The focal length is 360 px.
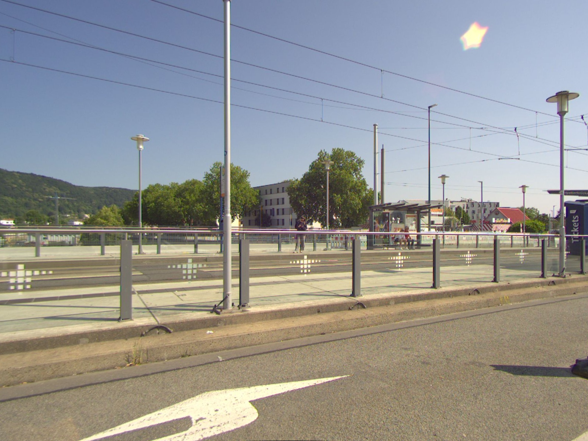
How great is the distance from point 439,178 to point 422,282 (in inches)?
702

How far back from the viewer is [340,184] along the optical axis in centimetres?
7477

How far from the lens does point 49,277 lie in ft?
26.5

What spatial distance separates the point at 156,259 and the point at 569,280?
11855mm

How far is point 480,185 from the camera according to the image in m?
54.4

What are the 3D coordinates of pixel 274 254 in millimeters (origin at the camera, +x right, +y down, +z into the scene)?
(-798, 1293, 14432)

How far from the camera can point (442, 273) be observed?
27.8ft

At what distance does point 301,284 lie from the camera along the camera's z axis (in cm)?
669

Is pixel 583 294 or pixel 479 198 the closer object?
pixel 583 294

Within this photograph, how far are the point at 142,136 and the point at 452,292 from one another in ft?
41.5

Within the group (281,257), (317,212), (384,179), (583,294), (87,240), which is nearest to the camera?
(583,294)

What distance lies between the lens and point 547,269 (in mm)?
9985

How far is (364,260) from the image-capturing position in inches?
523

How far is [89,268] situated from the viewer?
383 inches

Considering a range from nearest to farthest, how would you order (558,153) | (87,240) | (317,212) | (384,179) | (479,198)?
(558,153) → (87,240) → (384,179) → (479,198) → (317,212)

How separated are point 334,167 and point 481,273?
67598 mm

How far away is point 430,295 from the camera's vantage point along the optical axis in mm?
6544

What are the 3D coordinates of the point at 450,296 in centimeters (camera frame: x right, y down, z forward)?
(285, 133, 664)

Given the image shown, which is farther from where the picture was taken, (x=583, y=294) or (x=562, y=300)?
(x=583, y=294)

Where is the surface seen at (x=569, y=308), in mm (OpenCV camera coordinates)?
(4938, 1520, 6516)

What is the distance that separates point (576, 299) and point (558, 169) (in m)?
3.46

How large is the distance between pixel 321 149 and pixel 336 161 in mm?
4262

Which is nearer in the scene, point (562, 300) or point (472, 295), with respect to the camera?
point (472, 295)
